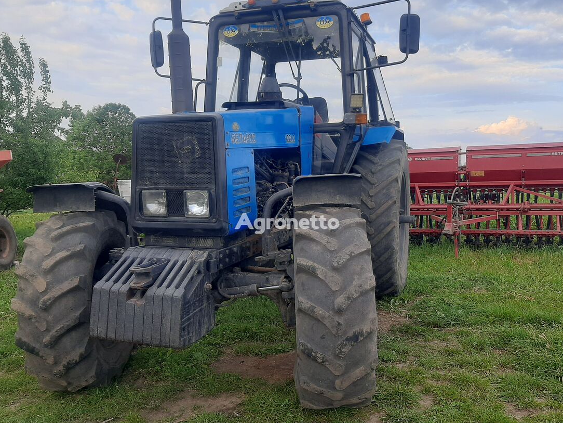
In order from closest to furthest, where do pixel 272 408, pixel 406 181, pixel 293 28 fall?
pixel 272 408, pixel 293 28, pixel 406 181

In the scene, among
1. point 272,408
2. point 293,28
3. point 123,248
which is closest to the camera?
point 272,408

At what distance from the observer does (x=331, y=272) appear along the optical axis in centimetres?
283

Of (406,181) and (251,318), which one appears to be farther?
(406,181)

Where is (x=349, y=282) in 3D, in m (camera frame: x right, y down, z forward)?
(0.38, 0.39, 2.82)

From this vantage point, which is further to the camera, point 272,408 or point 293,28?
point 293,28

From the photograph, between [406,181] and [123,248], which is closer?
[123,248]

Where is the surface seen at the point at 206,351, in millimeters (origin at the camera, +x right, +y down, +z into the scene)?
(-604, 1124, 4099)

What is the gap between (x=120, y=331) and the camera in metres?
3.01

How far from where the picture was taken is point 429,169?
26.4ft

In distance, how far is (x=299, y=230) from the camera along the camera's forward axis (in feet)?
9.96

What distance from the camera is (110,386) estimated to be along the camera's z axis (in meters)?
3.51

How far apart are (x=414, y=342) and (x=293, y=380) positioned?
1.28m

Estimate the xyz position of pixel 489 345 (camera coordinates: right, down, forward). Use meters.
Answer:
(1.67, 1.08, 4.08)

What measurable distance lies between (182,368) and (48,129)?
26.1 feet

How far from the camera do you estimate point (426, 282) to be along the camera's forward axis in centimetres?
584

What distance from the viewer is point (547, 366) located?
3618mm

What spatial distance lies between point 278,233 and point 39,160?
24.5 ft

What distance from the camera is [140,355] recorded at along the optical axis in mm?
3983

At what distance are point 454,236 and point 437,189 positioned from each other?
133 centimetres

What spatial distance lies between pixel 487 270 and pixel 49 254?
16.4 feet

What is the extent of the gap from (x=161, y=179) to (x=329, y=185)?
1.11 metres

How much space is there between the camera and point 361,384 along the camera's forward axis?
2845 millimetres
